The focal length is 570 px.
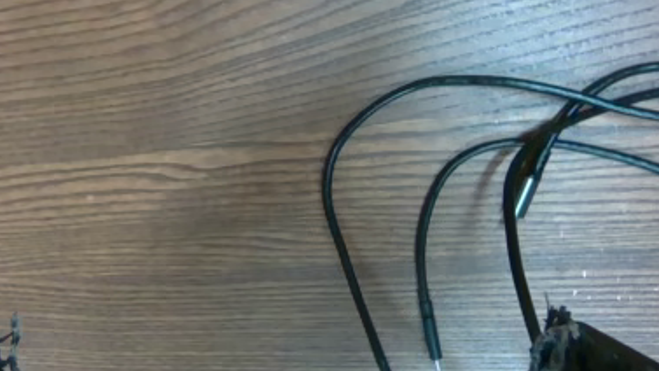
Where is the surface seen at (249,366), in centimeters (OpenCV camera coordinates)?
(-4.7, 10.4, 33.3)

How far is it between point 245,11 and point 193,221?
122 millimetres

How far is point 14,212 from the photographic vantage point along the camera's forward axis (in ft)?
1.113

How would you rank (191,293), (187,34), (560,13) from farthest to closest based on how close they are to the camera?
(191,293) > (187,34) > (560,13)

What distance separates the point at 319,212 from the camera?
0.312 meters

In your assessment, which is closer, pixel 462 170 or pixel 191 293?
pixel 462 170

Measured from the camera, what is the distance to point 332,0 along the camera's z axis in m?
0.294

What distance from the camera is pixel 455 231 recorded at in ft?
0.999

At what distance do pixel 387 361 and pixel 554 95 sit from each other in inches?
6.46

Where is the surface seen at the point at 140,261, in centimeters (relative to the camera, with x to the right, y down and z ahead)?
(-11.2, 4.5, 33.2)

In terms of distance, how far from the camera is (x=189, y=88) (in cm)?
31.1

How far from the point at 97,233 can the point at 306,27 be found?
0.174 meters

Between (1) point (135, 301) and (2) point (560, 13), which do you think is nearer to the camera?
(2) point (560, 13)

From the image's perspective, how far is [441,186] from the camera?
0.301m

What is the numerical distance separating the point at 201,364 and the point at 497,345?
0.166m

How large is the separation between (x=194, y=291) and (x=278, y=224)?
65 millimetres

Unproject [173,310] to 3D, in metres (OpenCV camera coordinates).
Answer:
(-0.092, 0.073, 0.334)

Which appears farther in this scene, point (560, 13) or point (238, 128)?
point (238, 128)

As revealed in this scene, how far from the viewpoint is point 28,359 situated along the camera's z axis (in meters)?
0.354

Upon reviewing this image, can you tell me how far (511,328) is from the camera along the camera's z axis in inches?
12.15

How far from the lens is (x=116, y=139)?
12.68 inches

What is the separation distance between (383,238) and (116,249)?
158 mm

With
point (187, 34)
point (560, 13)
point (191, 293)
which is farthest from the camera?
point (191, 293)
